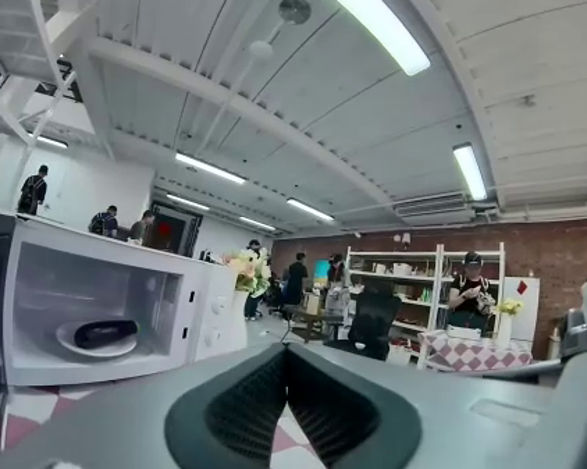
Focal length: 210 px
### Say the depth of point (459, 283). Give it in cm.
168.9 cm.

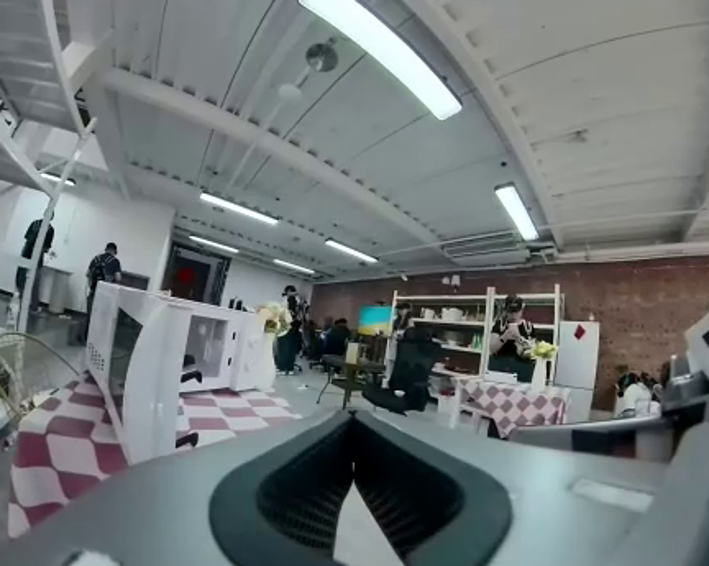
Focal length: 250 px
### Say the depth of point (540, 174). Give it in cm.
196.9 cm.

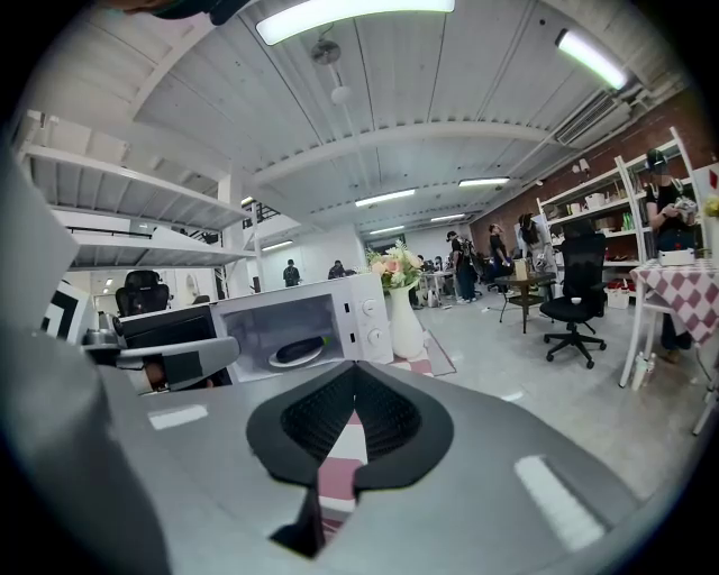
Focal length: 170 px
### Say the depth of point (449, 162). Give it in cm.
263.2 cm.

